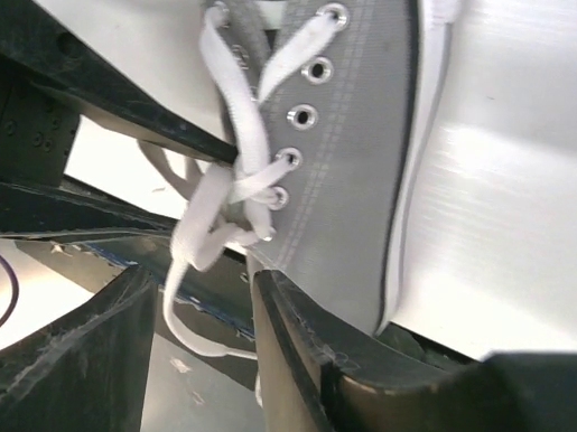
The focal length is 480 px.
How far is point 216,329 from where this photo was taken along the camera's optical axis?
36.3 centimetres

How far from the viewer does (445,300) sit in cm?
24.4

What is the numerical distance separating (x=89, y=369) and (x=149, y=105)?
11.4 cm

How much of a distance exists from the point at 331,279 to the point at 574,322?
10.0 centimetres

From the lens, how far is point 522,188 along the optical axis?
0.197 m

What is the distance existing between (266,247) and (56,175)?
3.83 inches

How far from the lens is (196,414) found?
0.471 meters

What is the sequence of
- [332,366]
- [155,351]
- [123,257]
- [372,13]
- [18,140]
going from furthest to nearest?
[155,351]
[123,257]
[18,140]
[372,13]
[332,366]

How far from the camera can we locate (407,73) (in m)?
0.164

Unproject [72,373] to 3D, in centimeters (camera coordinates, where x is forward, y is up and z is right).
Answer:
(6.5, -2.3, -3.1)

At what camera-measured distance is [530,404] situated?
0.034 meters

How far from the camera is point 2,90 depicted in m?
0.154

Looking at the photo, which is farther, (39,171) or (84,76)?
(39,171)

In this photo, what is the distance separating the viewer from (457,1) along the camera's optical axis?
0.527ft

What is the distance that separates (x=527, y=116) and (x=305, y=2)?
8.9cm

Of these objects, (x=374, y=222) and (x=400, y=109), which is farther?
(x=374, y=222)

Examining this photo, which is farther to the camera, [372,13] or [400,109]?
[400,109]

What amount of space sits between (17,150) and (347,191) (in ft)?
0.415

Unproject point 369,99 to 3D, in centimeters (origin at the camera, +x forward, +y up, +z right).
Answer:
(16.6, 3.9, 2.6)

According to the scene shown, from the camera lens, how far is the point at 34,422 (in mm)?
48

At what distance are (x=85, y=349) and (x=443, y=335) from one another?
214 mm

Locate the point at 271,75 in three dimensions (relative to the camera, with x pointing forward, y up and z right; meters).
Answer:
(0.158, 0.046, -0.006)

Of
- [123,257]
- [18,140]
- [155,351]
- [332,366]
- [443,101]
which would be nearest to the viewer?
[332,366]
